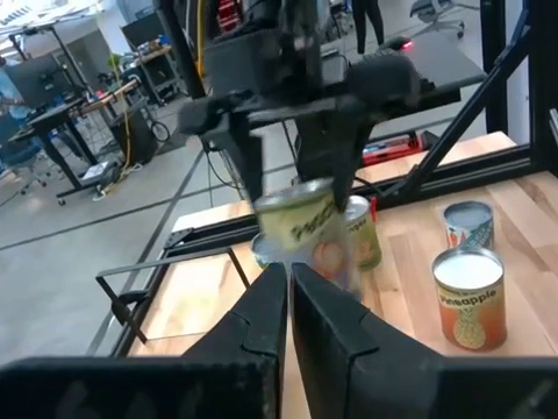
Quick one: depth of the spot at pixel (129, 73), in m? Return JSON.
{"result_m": 5.05}
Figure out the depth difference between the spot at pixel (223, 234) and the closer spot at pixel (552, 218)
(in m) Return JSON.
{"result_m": 0.24}
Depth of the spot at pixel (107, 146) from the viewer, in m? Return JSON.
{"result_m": 4.83}
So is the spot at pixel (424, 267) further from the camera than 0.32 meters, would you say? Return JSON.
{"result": true}
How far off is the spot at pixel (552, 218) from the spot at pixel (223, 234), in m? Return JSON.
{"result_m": 0.57}
